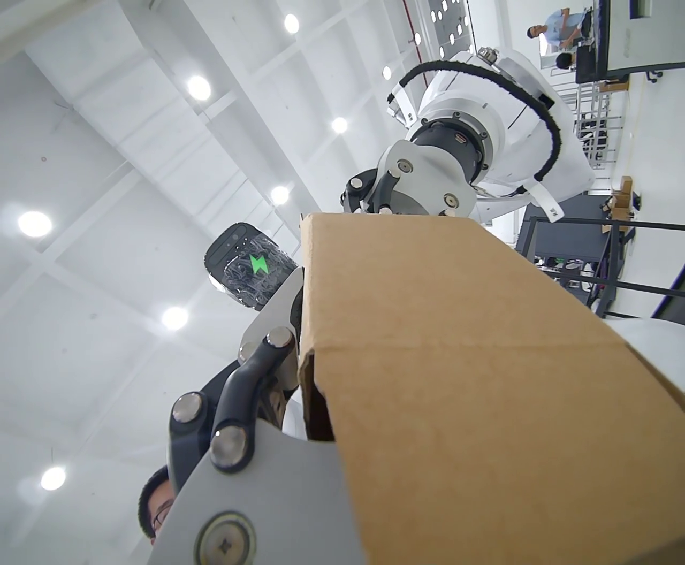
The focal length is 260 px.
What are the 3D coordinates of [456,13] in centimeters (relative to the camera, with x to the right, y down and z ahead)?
(235.6, -490.1, 453.4)

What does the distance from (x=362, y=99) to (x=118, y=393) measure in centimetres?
541.3

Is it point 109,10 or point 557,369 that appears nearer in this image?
point 557,369

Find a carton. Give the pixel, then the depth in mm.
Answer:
(454, 374), 60 mm

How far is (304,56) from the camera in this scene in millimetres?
3711

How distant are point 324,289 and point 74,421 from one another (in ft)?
12.950

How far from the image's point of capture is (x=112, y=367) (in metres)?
2.704

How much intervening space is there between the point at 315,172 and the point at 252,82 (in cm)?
138.6

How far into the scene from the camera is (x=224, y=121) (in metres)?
3.247

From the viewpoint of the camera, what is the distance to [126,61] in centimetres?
250.5

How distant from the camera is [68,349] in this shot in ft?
8.057

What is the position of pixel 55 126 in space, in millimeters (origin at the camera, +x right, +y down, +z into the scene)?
(-2733, -1422, 2329)

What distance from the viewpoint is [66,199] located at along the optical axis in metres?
2.420

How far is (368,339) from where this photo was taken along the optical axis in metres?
0.067

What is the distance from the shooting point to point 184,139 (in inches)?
113.60

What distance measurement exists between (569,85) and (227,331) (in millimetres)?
6441

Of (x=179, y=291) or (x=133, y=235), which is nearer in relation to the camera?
(x=133, y=235)

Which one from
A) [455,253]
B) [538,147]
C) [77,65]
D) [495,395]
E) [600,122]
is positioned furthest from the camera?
[600,122]
